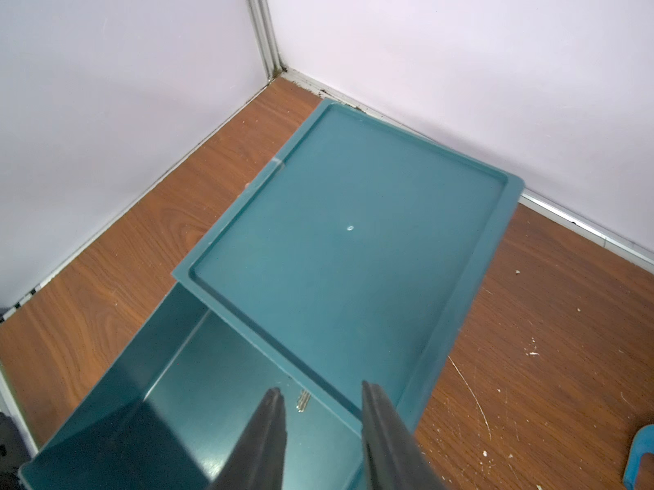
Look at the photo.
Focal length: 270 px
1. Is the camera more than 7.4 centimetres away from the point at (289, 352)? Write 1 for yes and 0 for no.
1
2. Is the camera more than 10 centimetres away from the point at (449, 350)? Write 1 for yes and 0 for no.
1
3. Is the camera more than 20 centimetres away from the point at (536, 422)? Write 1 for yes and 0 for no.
1
